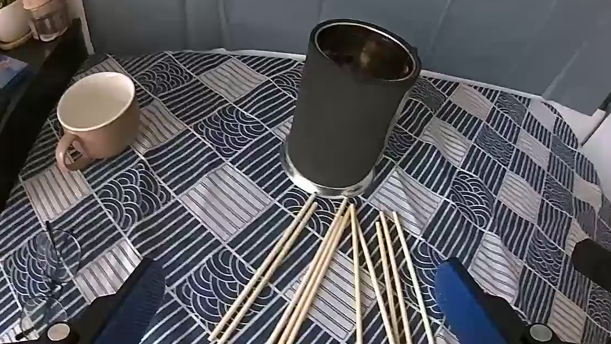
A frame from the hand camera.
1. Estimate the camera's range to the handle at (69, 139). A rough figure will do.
30 cm
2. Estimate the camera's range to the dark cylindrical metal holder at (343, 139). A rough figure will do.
32 cm
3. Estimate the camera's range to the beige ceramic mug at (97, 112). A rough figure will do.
35 cm
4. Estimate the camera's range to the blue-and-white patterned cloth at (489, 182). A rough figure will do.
44 cm
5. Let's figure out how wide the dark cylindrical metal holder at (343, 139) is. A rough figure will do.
10 cm
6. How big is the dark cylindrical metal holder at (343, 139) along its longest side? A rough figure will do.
19 cm
